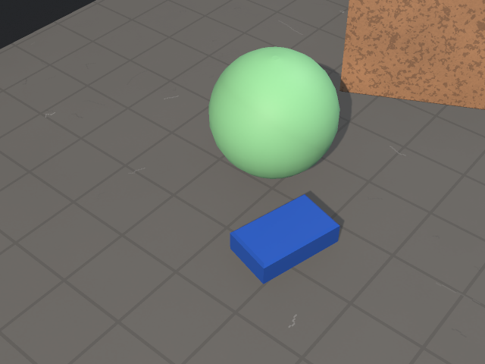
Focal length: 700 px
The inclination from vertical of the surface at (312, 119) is 27 degrees.
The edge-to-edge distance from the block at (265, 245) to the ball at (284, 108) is 0.9cm.
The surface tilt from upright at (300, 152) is 0 degrees.
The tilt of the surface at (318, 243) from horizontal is 90 degrees.
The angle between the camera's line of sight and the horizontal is 43 degrees.
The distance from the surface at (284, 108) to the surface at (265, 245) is 4.7cm.
